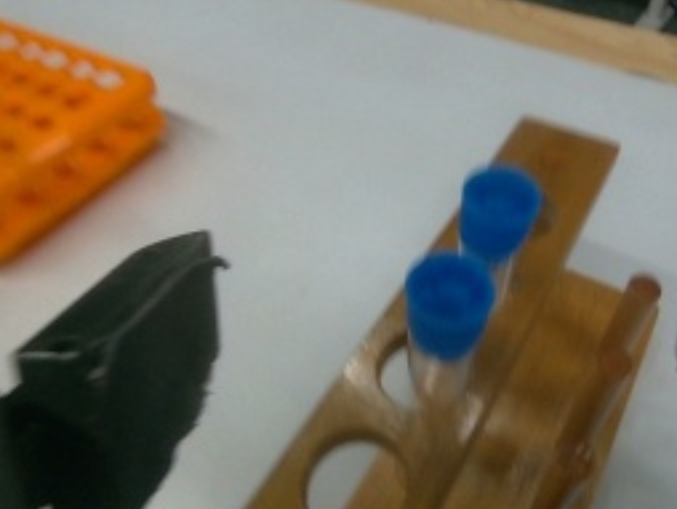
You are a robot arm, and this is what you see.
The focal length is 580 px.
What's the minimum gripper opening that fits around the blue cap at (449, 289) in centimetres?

Just about 1.5 centimeters.

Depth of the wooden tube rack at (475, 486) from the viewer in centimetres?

The wooden tube rack at (475, 486) sits about 18.8 centimeters away.

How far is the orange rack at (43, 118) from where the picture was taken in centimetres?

The orange rack at (43, 118) sits about 28.7 centimeters away.

